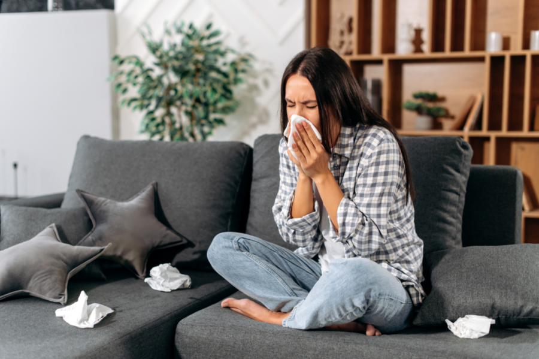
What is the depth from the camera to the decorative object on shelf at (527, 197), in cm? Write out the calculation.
Edge pixels: (524, 185), (531, 210)
Real size across the view ≈ 15.0 cm
Size in the image = √((531 - 524)² + (210 - 185)²) = 26 px
Focal length ≈ 470 px
Distance from the camera = focal length · real size / size in the image = 470 · 15.0 / 26 = 271.2 cm
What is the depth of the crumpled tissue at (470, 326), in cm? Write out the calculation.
Edge pixels: (446, 322), (495, 322)
Real size across the view ≈ 12.0 cm
Size in the image = 495 - 446 = 49 px
Distance from the camera = focal length · real size / size in the image = 470 · 12.0 / 49 = 115.1 cm
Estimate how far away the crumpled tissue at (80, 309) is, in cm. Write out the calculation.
Edge pixels: (55, 313), (113, 310)
Real size across the view ≈ 15.2 cm
Size in the image = √((113 - 55)² + (313 - 310)²) = 58 px
Distance from the camera = focal length · real size / size in the image = 470 · 15.2 / 58 = 123.2 cm
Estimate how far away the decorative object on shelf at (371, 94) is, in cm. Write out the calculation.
Edge pixels: (379, 78), (379, 114)
Real size across the view ≈ 22.8 cm
Size in the image = 114 - 78 = 36 px
Distance from the camera = focal length · real size / size in the image = 470 · 22.8 / 36 = 297.7 cm
